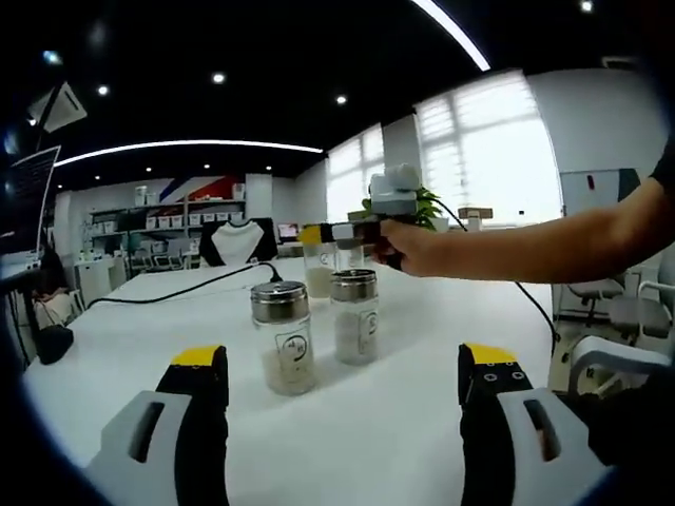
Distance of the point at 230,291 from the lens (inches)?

19.3 inches

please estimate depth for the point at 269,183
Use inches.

199.2 inches

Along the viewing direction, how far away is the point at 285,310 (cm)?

14.5 centimeters

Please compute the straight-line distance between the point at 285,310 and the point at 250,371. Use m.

0.094 meters

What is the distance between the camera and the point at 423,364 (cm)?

18.2 centimeters

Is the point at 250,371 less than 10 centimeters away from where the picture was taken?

no

